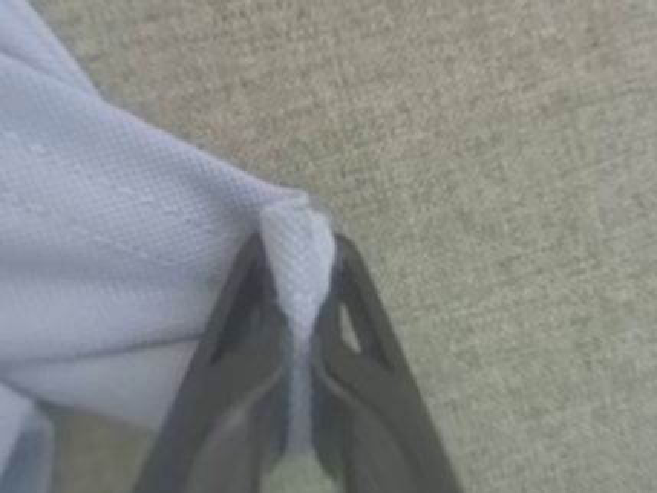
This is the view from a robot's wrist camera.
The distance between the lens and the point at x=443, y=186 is 4.2 inches.
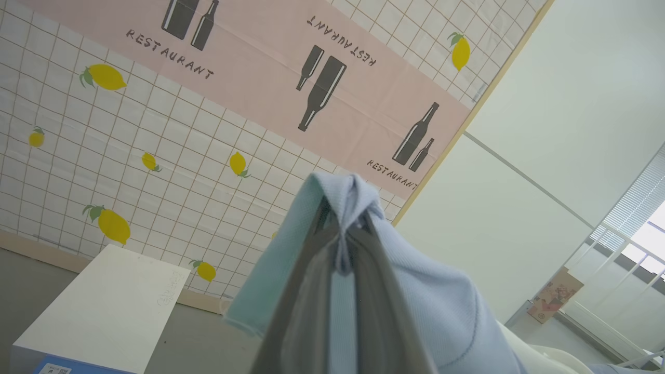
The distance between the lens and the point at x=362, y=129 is 25.8 inches.
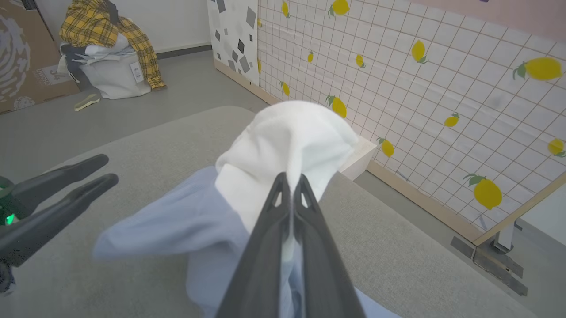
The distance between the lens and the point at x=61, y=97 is 50.9 inches.
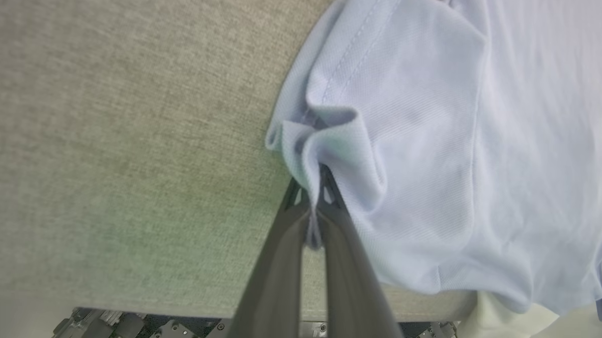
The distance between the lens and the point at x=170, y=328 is 11.1 inches.
